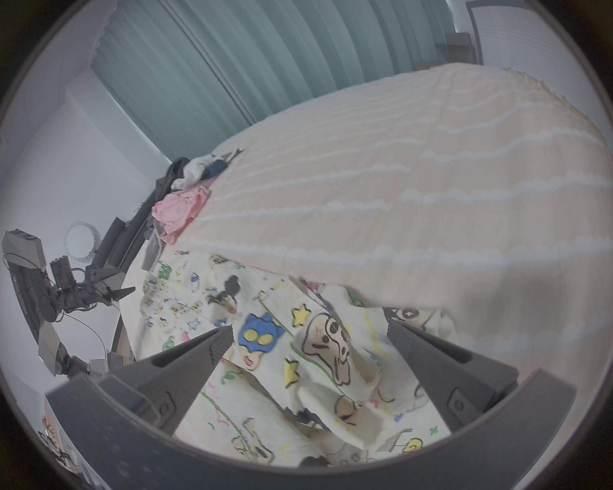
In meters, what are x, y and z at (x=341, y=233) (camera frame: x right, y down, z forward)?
(0.043, -0.015, 0.200)

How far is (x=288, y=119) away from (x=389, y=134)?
2.099 feet

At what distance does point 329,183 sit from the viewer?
26.2cm

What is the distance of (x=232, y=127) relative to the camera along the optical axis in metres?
1.335

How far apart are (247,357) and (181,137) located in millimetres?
2424

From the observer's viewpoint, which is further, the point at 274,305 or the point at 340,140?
the point at 340,140

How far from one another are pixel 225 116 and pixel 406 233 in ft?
6.058

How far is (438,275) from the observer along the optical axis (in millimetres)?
123

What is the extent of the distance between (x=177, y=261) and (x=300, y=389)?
393mm

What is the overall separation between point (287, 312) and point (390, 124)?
406 mm

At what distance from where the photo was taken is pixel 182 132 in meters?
1.413

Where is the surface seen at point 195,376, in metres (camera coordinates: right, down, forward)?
(-0.047, 0.055, 0.050)

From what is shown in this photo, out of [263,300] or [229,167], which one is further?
[229,167]

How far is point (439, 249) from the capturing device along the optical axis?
0.434 ft

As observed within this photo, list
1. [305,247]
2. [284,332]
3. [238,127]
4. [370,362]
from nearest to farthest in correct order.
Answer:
[370,362]
[284,332]
[305,247]
[238,127]

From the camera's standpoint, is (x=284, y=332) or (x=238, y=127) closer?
(x=284, y=332)

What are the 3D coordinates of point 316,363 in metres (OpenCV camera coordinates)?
(0.007, 0.089, 0.108)

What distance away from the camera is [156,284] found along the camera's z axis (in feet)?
1.007

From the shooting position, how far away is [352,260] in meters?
0.174

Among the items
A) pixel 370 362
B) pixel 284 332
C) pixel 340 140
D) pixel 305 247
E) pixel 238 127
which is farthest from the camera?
pixel 238 127

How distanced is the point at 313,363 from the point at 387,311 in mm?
72

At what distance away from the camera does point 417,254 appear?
0.464ft

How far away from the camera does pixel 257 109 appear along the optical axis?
3.802 feet
